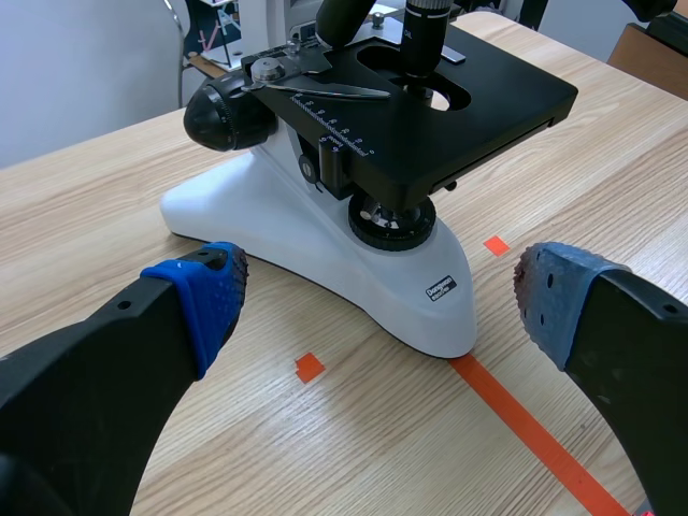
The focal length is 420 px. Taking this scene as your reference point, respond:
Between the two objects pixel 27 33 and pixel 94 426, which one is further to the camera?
pixel 27 33

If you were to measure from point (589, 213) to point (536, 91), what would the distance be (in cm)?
26.4

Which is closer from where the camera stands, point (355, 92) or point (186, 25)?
point (355, 92)

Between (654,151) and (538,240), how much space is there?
0.243m

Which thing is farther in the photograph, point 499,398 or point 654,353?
point 499,398

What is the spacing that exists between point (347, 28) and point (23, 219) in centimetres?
37.4

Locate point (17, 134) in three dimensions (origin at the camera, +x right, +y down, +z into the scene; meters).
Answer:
(-0.840, -0.333, 1.065)

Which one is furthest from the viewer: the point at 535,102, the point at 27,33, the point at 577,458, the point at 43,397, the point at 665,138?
the point at 27,33

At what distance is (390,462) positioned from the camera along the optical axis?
28.5cm

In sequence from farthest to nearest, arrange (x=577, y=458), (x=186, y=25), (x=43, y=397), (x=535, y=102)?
1. (x=186, y=25)
2. (x=577, y=458)
3. (x=535, y=102)
4. (x=43, y=397)

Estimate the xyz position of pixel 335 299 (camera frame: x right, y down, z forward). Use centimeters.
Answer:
(-1.0, 2.9, 36.5)

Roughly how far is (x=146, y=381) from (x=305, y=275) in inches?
10.62

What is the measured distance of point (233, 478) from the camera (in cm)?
27.6

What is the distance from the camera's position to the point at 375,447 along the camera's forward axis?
29.1 centimetres

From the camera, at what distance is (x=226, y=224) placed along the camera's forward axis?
14.20 inches

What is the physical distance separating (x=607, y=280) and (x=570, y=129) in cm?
53.5

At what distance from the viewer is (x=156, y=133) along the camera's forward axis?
0.506 m

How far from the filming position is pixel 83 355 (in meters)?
0.071

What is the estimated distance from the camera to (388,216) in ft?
0.994

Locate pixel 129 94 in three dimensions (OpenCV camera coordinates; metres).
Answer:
(-0.678, -0.534, 1.302)

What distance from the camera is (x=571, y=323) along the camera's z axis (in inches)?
3.92

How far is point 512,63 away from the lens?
0.246m

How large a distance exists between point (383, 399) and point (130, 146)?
40.7cm
